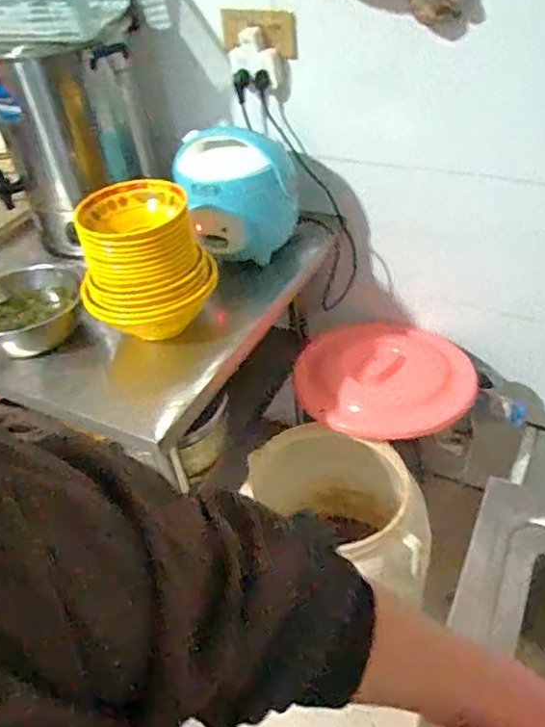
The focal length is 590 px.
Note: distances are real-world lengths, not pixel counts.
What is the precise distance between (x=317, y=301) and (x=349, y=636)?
0.949m

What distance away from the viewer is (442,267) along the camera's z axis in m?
1.382

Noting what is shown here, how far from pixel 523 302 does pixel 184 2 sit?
0.960m

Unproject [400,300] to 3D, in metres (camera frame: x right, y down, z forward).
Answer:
(0.314, -0.154, 1.453)

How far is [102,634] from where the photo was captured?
0.942ft

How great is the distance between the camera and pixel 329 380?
1.206 meters

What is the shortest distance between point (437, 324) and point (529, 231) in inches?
12.15

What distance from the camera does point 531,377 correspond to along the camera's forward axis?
4.630 feet

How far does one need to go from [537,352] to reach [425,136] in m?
0.577

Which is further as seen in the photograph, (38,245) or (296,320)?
(38,245)

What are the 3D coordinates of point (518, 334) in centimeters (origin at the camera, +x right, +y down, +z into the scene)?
(58.5, -6.9, 139.9)

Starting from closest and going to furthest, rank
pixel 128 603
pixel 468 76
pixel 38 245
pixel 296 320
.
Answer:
pixel 128 603, pixel 468 76, pixel 296 320, pixel 38 245

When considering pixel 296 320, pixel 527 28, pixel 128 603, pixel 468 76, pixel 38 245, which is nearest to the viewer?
pixel 128 603

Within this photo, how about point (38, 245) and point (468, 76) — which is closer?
point (468, 76)

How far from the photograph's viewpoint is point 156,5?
1.112m

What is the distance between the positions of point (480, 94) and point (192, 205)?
55.8cm

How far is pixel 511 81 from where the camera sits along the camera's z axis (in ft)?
3.344

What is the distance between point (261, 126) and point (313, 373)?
0.521 m

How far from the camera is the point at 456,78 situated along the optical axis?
1.030 meters

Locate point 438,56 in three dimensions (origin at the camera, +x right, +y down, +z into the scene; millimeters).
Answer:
(281, -520, 989)

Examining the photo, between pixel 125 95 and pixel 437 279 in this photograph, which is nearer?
pixel 125 95

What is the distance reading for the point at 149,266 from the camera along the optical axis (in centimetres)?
97.2

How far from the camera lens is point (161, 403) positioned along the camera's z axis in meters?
0.927
